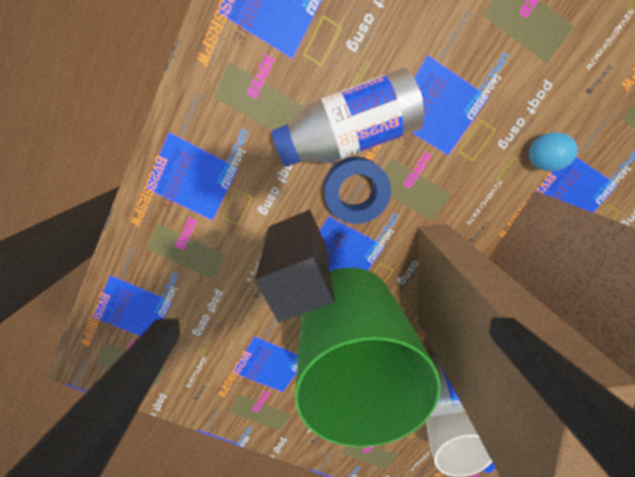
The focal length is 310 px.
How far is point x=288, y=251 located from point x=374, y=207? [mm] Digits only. 89
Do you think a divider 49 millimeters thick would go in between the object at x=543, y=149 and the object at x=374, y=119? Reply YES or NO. YES
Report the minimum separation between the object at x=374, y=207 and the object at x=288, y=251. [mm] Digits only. 17
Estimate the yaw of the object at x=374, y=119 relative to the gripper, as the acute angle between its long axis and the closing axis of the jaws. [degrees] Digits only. 21
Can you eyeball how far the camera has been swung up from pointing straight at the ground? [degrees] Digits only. 24
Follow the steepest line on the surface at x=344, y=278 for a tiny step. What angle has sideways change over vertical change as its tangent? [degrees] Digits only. 5
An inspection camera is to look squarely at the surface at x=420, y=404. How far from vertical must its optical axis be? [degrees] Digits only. 88
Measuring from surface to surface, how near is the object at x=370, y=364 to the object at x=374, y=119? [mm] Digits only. 106
